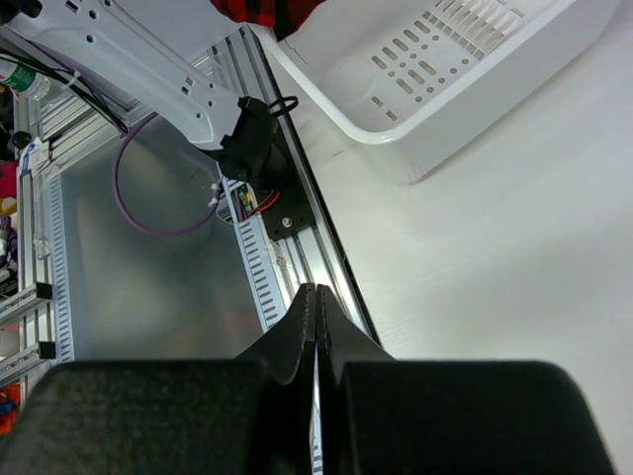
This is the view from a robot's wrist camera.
Which is the far one, pixel (292, 53) or pixel (63, 350)? -> Pixel (63, 350)
How far does pixel (395, 351) lie from the point of view of this shot? -> Roughly 44.2 cm
the depth at pixel (175, 333)? -> Roughly 55.6 cm
Okay, pixel (399, 163) versus pixel (192, 291): which one's closer to the camera? -> Pixel (399, 163)
For this image, determine the depth of pixel (315, 236). -> Roughly 51.9 cm
Between pixel (175, 333) and pixel (395, 351), how far is it? -> Roughly 31.5 cm
